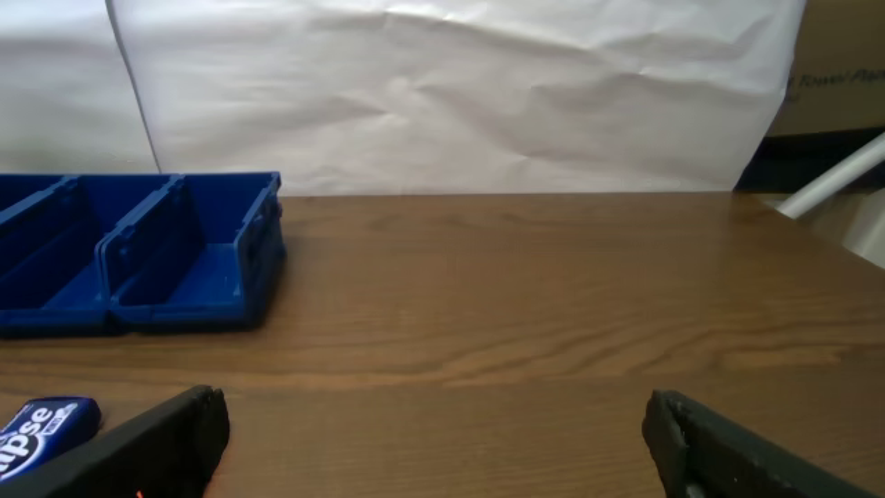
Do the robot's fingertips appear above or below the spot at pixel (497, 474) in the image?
Above.
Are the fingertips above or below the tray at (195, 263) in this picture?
Below.
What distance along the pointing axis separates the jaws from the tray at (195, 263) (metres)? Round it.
About 0.32m.
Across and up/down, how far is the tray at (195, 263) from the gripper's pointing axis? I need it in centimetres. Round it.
25cm to the left and 15cm down.
